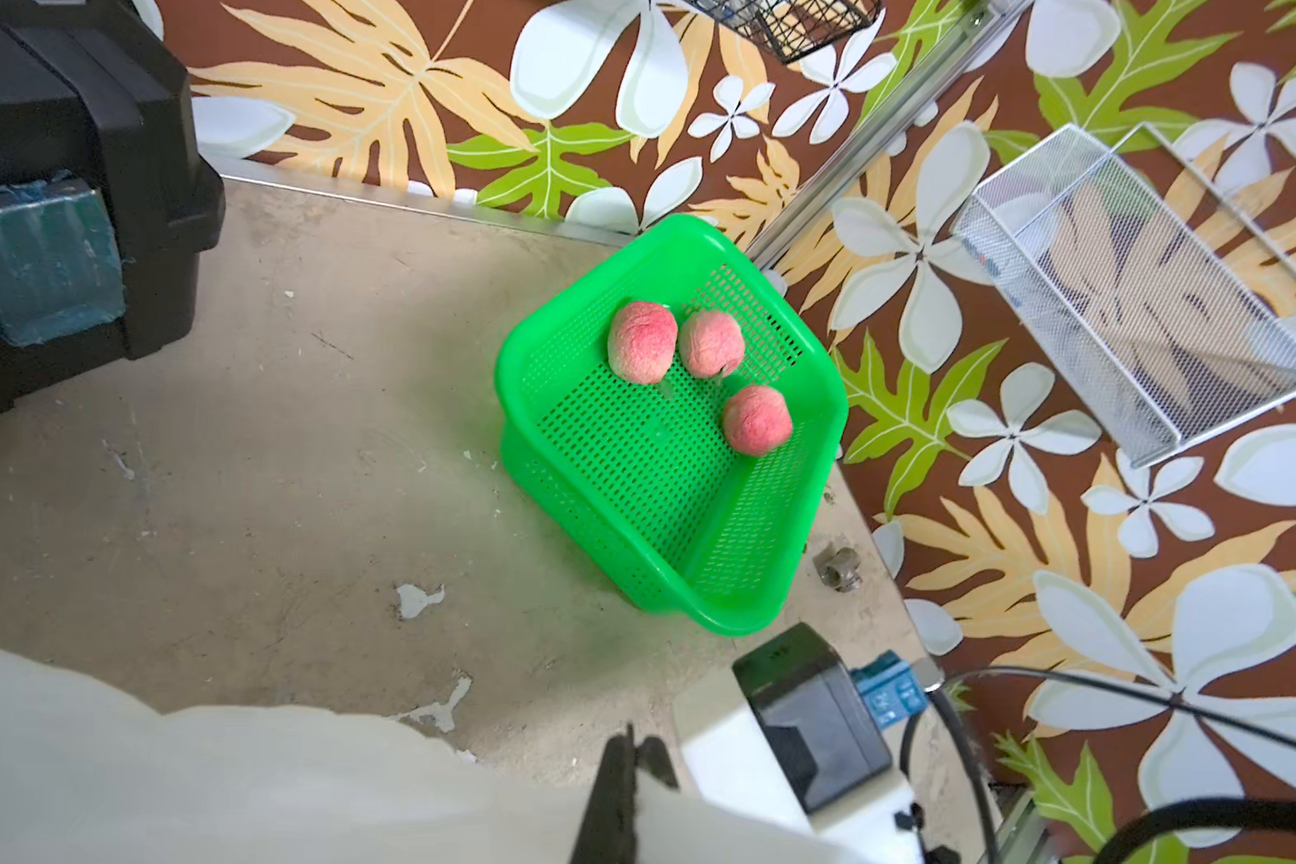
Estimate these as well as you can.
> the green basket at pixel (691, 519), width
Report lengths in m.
0.264 m
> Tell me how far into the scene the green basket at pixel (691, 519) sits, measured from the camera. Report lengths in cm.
52.1 cm
